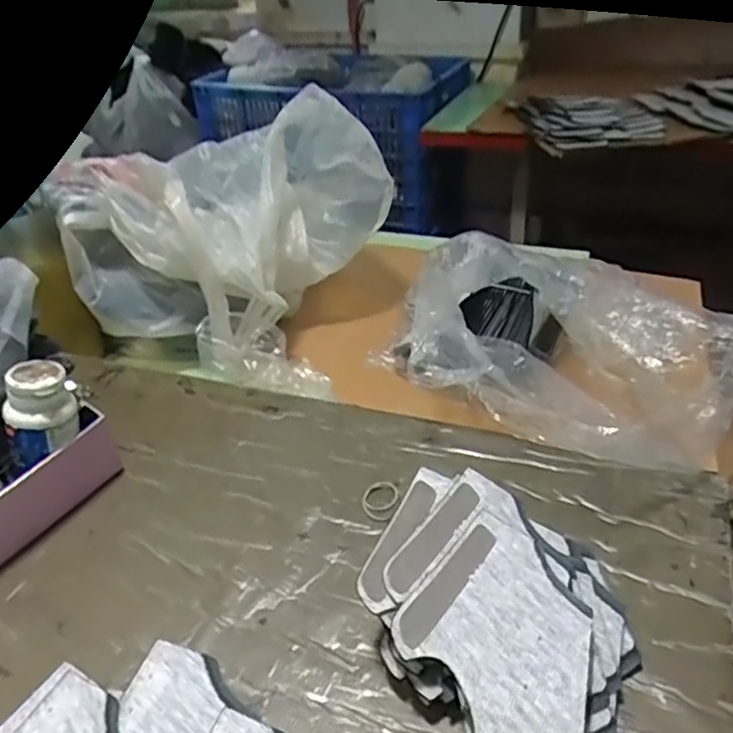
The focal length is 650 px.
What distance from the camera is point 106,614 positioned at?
17.40 inches

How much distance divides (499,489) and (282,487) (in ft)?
0.592

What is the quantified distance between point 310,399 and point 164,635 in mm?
238

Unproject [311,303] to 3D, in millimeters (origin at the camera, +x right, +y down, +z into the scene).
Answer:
(-71, -80, 836)

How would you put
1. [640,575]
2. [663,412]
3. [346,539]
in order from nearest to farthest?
[640,575], [346,539], [663,412]

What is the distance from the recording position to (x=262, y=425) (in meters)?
0.570

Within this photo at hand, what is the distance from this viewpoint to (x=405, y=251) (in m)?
0.914

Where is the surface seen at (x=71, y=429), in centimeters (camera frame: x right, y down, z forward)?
(-22.5, 4.8, 49.8)

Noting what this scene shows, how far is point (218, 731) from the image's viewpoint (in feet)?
1.207

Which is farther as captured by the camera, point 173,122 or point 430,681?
point 173,122

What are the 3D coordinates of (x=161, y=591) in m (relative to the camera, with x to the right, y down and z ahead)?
(-0.142, 0.156, 0.452)

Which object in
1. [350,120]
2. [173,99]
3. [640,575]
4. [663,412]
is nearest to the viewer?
[640,575]

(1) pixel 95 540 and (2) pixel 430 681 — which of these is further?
(1) pixel 95 540

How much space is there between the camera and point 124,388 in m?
0.631

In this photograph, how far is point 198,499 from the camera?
51.8 cm

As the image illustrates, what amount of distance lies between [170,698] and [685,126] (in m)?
1.277

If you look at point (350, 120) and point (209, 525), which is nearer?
point (209, 525)

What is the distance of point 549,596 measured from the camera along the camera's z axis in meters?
0.374

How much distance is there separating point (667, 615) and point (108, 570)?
37.7 cm

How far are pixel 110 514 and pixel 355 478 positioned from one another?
0.632 ft

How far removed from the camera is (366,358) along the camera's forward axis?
28.03 inches

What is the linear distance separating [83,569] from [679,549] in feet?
1.363

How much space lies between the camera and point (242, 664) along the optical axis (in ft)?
1.327
